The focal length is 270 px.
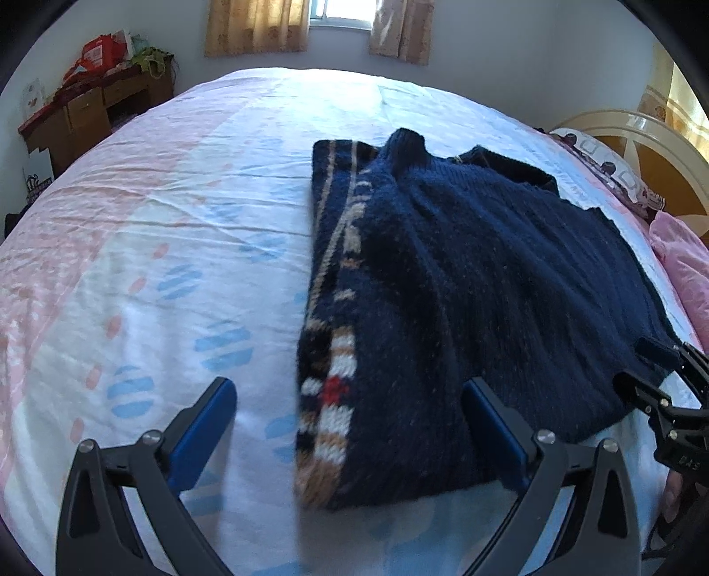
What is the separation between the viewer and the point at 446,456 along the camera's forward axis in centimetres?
8.5

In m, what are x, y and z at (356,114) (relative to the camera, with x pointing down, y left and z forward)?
(-0.298, -0.015, 0.357)

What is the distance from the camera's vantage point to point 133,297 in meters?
0.12

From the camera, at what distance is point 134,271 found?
0.14 metres

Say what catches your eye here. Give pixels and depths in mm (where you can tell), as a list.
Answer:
- bed sheet [155, 247]: 150 mm
- navy knitted sweater [479, 283]: 131 mm
- wooden desk [92, 106]
- pillow [607, 168]

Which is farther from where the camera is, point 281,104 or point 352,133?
point 281,104

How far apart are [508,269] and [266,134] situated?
30.1 centimetres

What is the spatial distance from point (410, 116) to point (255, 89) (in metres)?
0.36

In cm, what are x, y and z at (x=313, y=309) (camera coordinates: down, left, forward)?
(0.3, 1.5, 12.2)

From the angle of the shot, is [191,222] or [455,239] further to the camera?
[191,222]

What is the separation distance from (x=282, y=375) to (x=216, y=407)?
3.5 centimetres

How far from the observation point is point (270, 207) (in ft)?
0.62

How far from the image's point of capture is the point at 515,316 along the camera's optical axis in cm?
12.7

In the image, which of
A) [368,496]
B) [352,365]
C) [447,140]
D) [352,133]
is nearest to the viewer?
[368,496]

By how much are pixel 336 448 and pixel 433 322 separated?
65 millimetres

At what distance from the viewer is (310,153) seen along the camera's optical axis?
0.826 ft

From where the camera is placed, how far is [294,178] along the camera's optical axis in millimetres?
220

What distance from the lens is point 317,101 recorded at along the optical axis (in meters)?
0.40
